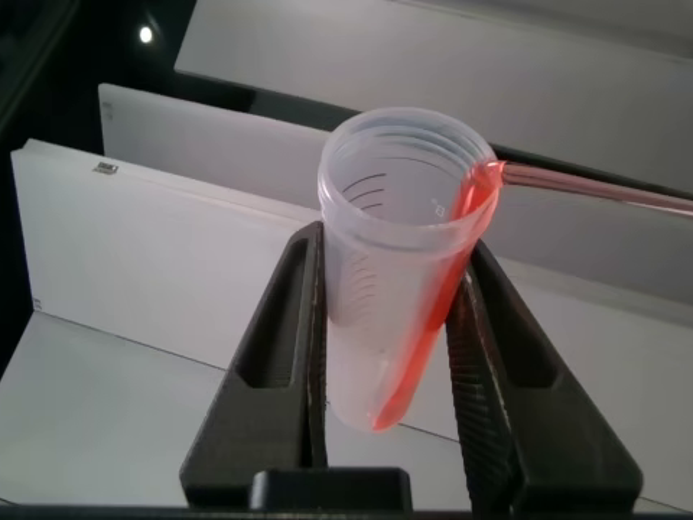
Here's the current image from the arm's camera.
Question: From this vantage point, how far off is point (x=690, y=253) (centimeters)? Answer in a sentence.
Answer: By my estimate, point (x=690, y=253) is 101.1 centimetres from the camera.

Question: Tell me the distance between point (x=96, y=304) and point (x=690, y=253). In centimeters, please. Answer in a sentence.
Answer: The real-world distance between point (x=96, y=304) and point (x=690, y=253) is approximately 133.5 centimetres.

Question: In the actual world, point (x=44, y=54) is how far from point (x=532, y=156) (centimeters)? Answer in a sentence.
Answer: A string stretched from point (x=44, y=54) to point (x=532, y=156) would measure 227.1 centimetres.

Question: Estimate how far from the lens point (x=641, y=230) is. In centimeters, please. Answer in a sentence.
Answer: Measured from the camera, point (x=641, y=230) is 101.6 centimetres away.

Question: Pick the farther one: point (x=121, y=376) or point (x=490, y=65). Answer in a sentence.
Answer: Comparing point (x=121, y=376) with point (x=490, y=65), the object at greater depth is point (x=490, y=65).

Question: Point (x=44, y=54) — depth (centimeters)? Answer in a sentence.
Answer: The camera is separated from point (x=44, y=54) by 220.0 centimetres.

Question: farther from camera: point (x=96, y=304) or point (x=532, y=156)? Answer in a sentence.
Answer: Of the two, point (x=96, y=304) and point (x=532, y=156), the farther is point (x=532, y=156).

